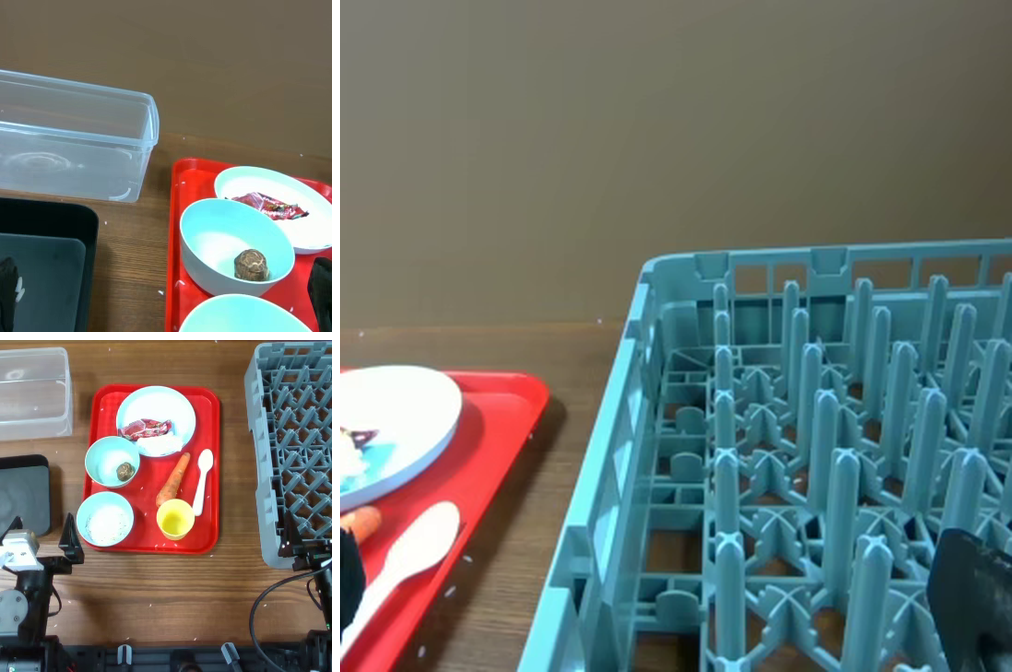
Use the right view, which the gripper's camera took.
Looking through the camera, the spoon seen at (404, 550) is about thirty-four centimetres away.
Subtracting the depth of pixel (797, 516) from that of the plate seen at (404, 421) gives twelve centimetres.
The range from the camera to pixel (499, 299) is sixty-two centimetres.
In camera coordinates, pixel (487, 227) has a depth of fifty-nine centimetres.
Measured from the camera, the closer of pixel (396, 395) and pixel (587, 534) is pixel (587, 534).
